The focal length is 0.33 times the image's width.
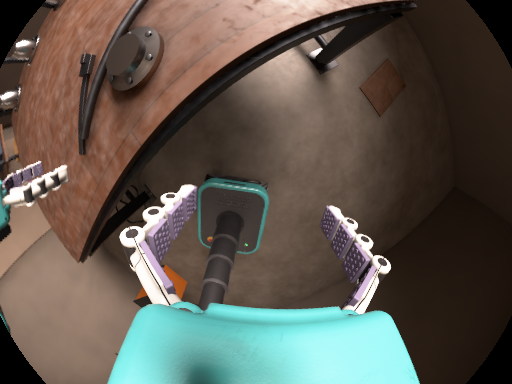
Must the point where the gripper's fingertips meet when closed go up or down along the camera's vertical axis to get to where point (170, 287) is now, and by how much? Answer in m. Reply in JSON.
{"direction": "down", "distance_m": 0.023}

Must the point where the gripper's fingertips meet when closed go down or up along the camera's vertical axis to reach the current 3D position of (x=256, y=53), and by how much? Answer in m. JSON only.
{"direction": "up", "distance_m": 0.310}

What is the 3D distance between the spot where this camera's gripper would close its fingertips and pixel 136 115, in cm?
36.9

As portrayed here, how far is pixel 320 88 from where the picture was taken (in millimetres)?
1009

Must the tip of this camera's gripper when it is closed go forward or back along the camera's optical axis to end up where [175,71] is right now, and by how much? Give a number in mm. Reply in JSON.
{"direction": "forward", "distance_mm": 117}

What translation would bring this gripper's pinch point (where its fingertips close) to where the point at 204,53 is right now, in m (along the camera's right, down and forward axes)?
(-0.108, -0.291, 0.105)

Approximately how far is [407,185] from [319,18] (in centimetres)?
180.4

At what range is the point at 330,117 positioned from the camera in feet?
3.576

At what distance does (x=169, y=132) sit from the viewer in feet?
1.154

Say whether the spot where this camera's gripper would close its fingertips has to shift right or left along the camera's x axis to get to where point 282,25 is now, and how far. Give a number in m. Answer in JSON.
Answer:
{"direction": "right", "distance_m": 0.049}

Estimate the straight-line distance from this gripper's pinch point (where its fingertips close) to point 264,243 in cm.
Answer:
145.0

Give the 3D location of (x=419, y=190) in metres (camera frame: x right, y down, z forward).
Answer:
(1.833, -0.017, 1.300)

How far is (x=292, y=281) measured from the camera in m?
1.753

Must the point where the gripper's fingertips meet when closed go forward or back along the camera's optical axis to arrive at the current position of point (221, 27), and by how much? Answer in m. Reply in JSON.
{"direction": "forward", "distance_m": 0.080}

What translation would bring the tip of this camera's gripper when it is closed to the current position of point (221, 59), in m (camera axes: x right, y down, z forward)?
(-0.073, -0.273, 0.112)

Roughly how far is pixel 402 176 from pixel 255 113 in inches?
59.10

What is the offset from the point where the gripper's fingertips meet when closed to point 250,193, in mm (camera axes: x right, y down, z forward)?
(-39, -4, 921)

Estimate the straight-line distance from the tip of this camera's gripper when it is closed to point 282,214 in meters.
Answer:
1.282

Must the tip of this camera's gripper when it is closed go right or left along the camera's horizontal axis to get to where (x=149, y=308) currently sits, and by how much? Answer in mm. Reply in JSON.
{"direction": "left", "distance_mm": 33}

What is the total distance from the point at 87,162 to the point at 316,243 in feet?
5.645
